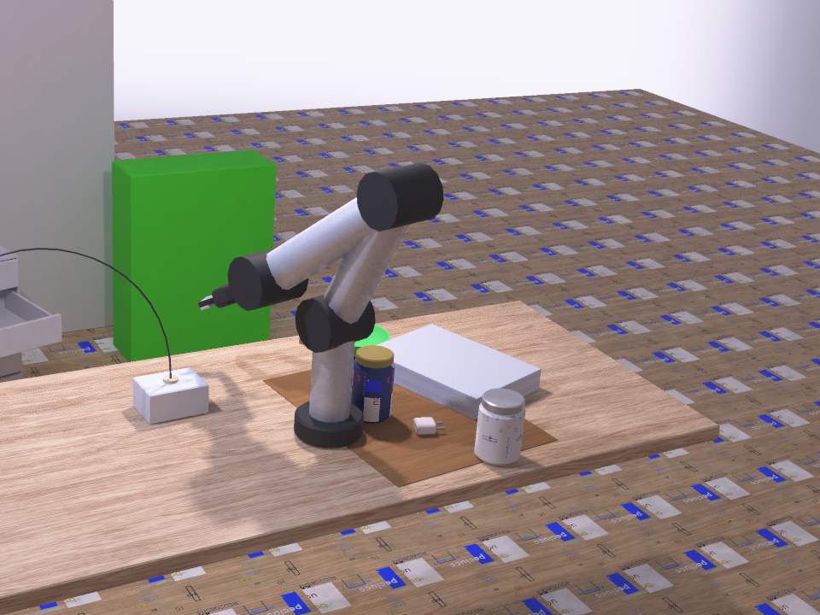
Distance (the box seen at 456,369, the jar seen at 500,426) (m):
0.27
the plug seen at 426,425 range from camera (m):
2.09
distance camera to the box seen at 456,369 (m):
2.24
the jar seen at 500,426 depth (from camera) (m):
1.99
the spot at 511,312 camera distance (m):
2.62
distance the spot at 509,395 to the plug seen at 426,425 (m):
0.15
